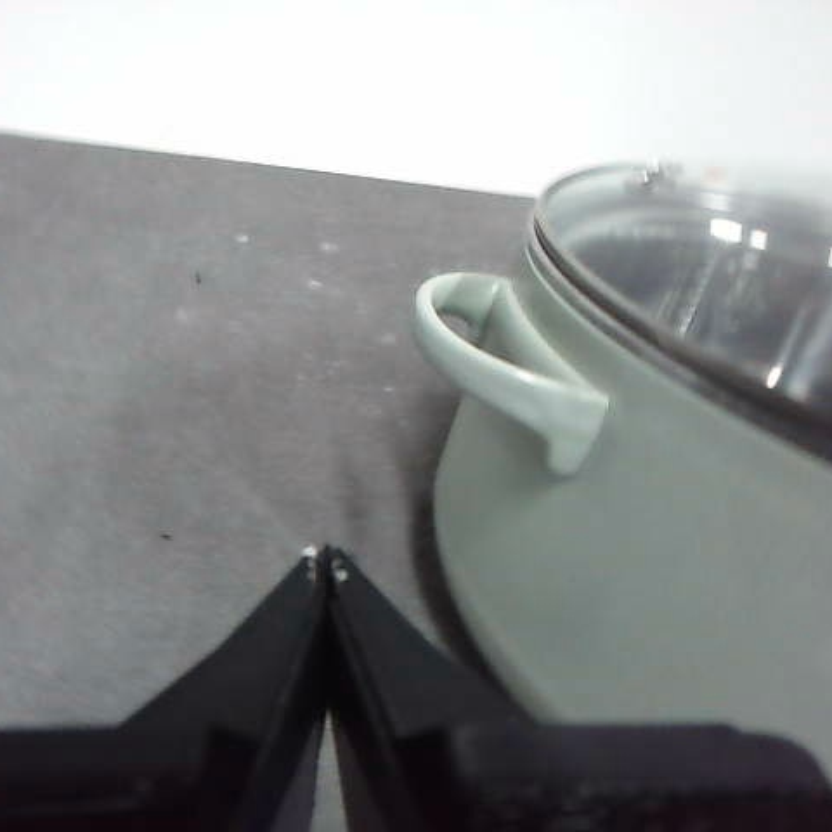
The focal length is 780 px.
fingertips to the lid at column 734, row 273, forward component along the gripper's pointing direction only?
Still 21.2 cm.
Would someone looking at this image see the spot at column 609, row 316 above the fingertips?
Yes.
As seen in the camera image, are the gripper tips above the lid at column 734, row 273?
No.
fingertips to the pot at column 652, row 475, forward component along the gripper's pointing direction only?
Still 5.8 cm.
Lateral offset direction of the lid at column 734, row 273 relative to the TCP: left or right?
Right, judging by the image.
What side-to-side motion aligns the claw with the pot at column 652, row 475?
Approximately 7.9 cm right.
